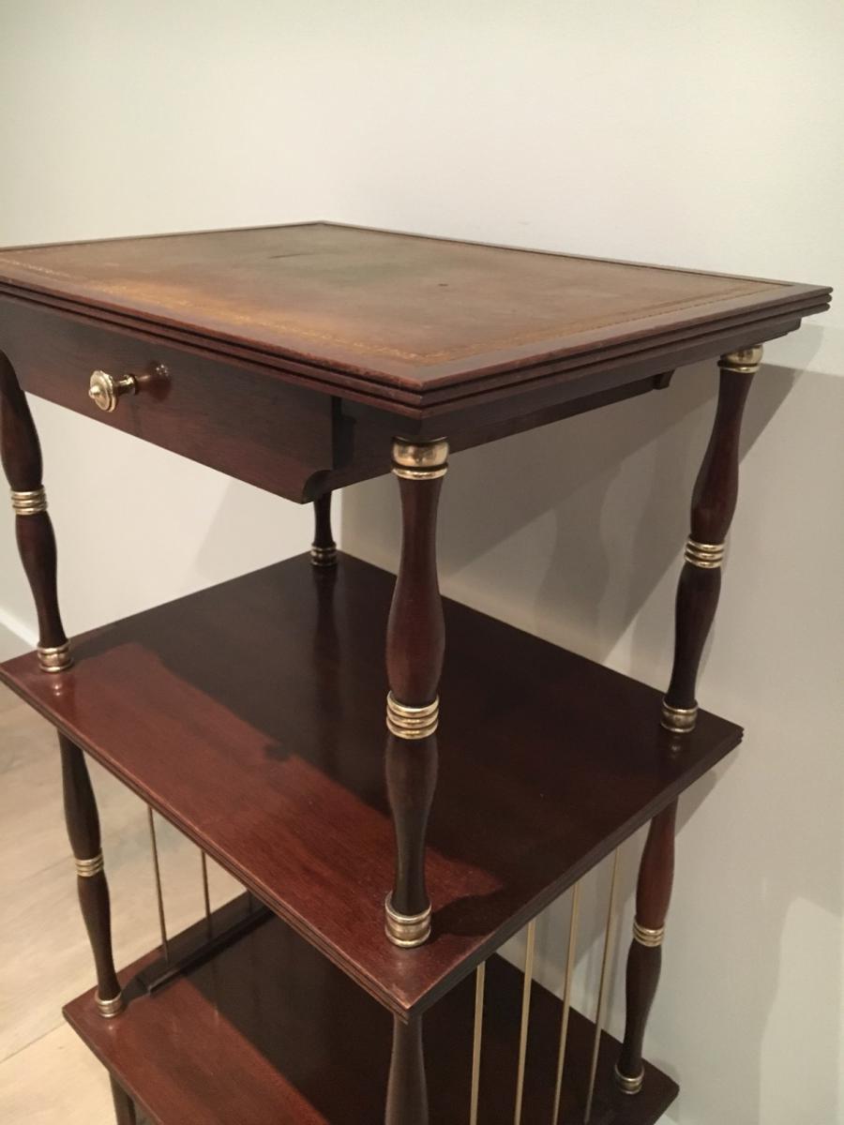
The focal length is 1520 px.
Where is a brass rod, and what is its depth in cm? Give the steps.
Position in the image: (158, 884)
Edges: (148, 804), (167, 960)
Span in the image = √((167 - 148)² + (960 - 804)²) = 157 px
Physical span ≈ 12.1 cm
Depth = focal length · physical span / span in the image = 1520 · 12.1 / 157 = 117.1 cm
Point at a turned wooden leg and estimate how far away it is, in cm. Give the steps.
Position in the image: (683, 691)
Edges: (626, 1090), (739, 353)
Span in the image = √((739 - 626)² + (1090 - 353)²) = 746 px
Physical span ≈ 47.4 cm
Depth = focal length · physical span / span in the image = 1520 · 47.4 / 746 = 96.6 cm
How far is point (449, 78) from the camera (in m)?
1.054
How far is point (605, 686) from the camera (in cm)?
104.4
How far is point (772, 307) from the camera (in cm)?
86.0
